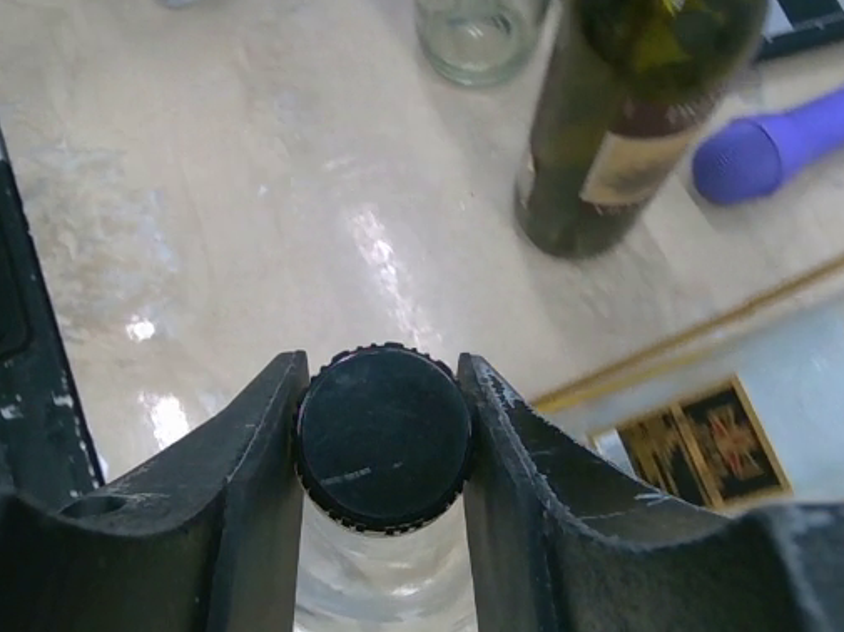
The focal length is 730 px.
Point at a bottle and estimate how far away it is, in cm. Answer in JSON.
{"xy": [666, 2], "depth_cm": 24.3}
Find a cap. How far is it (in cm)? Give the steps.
Location: (385, 413)
Opposite edges: (384, 345), (384, 532)
Size in pixels = 532 - 345 = 187 px
Actual size: about 2.8 cm
Depth = focal length * actual size / size in pixels = 730 * 2.8 / 187 = 10.9 cm
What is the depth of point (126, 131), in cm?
47.0
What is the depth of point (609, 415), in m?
0.306
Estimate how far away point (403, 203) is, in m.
0.445
